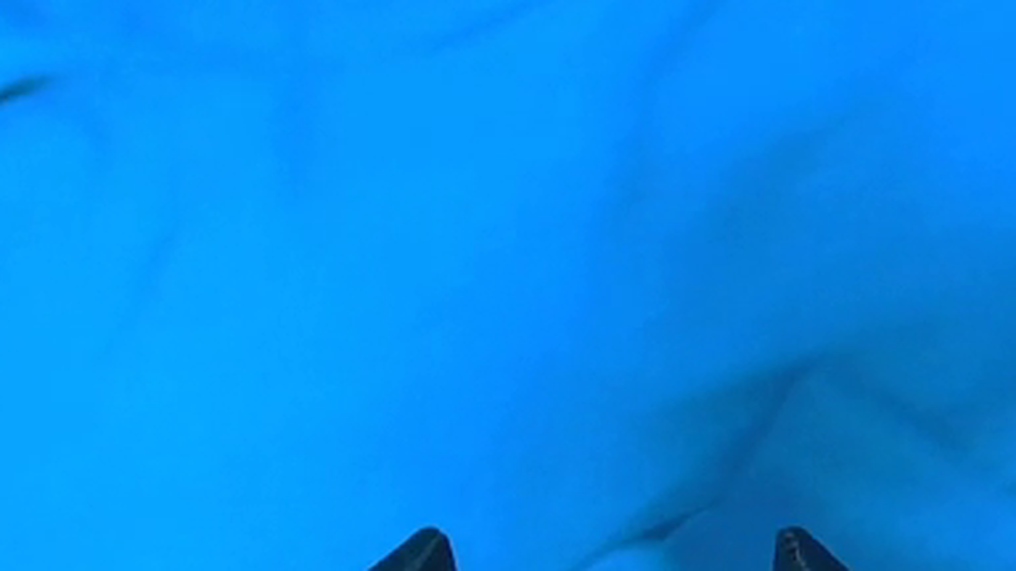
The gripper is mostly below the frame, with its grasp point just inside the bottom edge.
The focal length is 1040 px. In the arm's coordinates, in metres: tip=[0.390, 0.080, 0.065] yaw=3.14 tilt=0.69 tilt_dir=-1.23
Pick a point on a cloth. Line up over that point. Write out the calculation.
Cloth: at (609, 181)
Going straight down, the gripper lands at: (687, 466)
Offset right in the picture ≈ -0.013 m
Offset up in the picture ≈ 0.052 m
Picture right, in the arm's axes = (cos(yaw), sin(yaw)) = (cos(3.14), sin(3.14)) = (-1.000, 0.002)
Picture up, in the arm's axes = (-sin(yaw), cos(yaw)) = (-0.002, -1.000)
Move = offset right × picture right + offset up × picture up = -0.013 × (-1.000, 0.002) + 0.052 × (-0.002, -1.000) = (0.013, -0.052) m
Target = tip + move = (0.390, 0.080) + (0.013, -0.052) = (0.403, 0.028) m
Distance to move = √(0.013² + (-0.052)²) = 0.054 m
Lined up before moving (within 0.02 m)? 0.054 ≥ 0.02, so no
